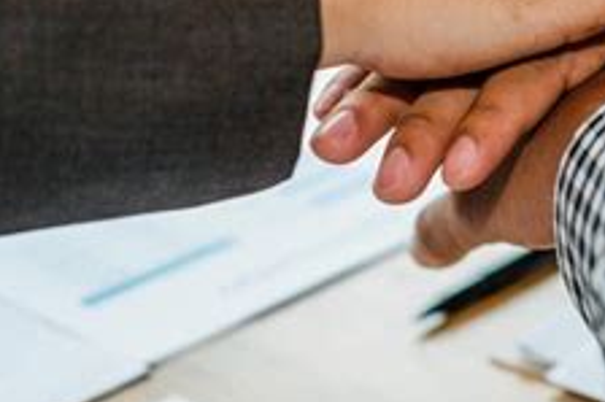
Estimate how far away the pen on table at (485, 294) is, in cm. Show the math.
Opposite edges: (419, 322), (553, 253)
Physical size ≈ 9.2 cm
Size in pixels = sqrt((553 - 419)^2 + (322 - 253)^2) = 151 px
Focal length ≈ 1540 px
Depth = focal length * physical size / size in pixels = 1540 * 9.2 / 151 = 93.8 cm
